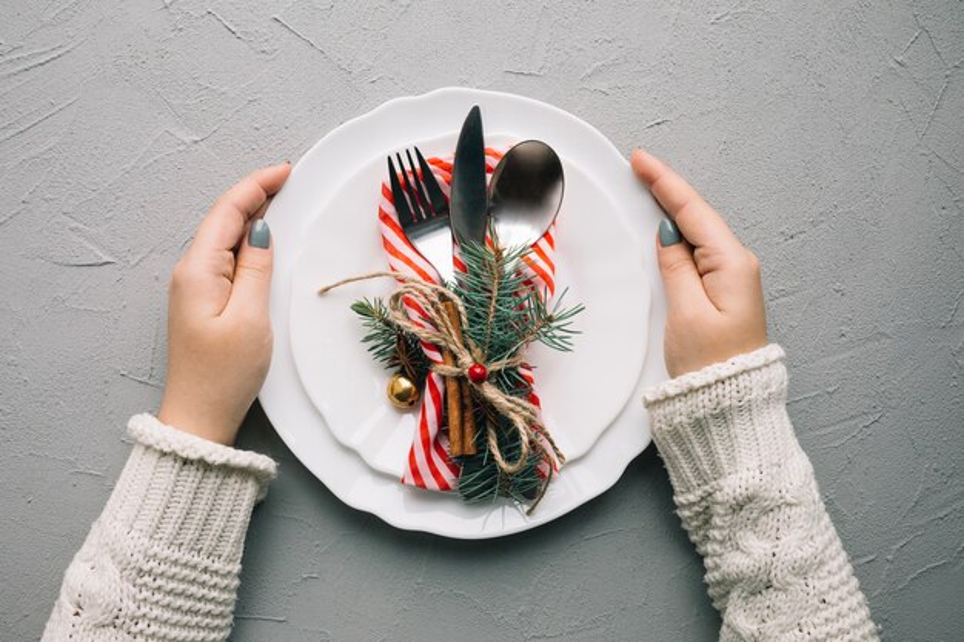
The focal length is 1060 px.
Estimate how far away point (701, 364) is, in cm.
63.6
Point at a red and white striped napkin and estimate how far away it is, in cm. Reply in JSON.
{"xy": [431, 410], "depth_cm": 62.5}
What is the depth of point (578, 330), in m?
0.65
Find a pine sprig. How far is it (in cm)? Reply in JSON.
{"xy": [496, 342], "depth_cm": 61.2}
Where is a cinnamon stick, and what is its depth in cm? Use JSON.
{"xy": [459, 399], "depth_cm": 62.5}
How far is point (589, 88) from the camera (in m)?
0.68
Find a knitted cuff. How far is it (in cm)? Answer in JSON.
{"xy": [187, 491], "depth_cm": 61.0}
